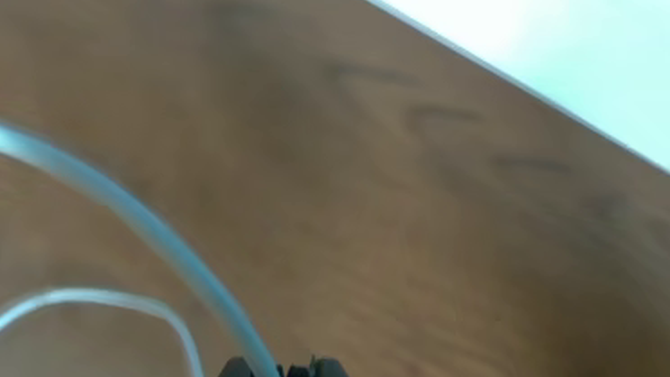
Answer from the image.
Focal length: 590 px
> how far between the surface at (361, 85) and the surface at (469, 188)
Measure in mm. Just the number.
143
> If you measured straight from the surface at (476, 74) to the surface at (121, 0) with a ruler, what would you get in mm? Just the number.
359
> I'd like to know which is nearer the camera: the surface at (476, 74) or the surface at (247, 220).
surface at (247, 220)
> Which one is closer up, the surface at (328, 130) or the surface at (573, 96)?
surface at (328, 130)
> what depth is the surface at (121, 0) at
Measure in mm. Just the number.
468
> If you stretched a string from the surface at (247, 220) straight to the surface at (573, 96), how long would it be in mm? Just the number.
386
